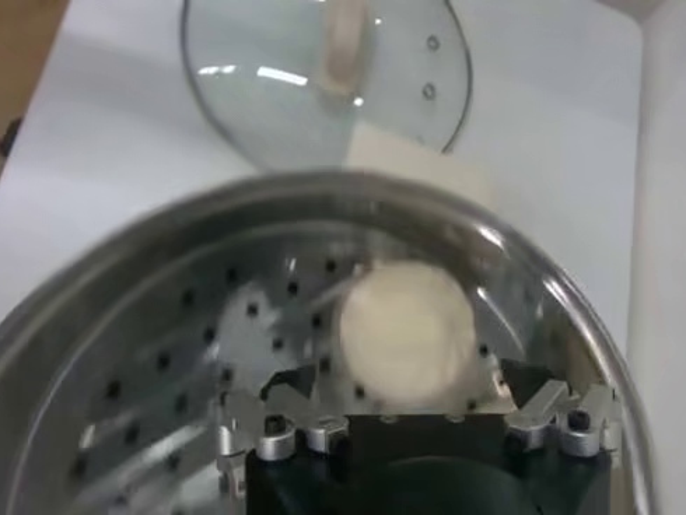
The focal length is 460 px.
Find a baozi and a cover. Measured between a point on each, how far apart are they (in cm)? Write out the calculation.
Baozi: at (408, 336), depth ≈ 22.6 cm
Cover: at (261, 83), depth ≈ 42.7 cm
Gap in the image plane ≈ 24.1 cm
Depth gap = 42.7 - 22.6 = 20.1 cm
Total distance = √(gap in the image plane² + depth gap²) = √(24.1² + 20.1²) = 31.4 cm
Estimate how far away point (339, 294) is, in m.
0.260
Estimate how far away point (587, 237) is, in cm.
49.6
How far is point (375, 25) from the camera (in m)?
0.475
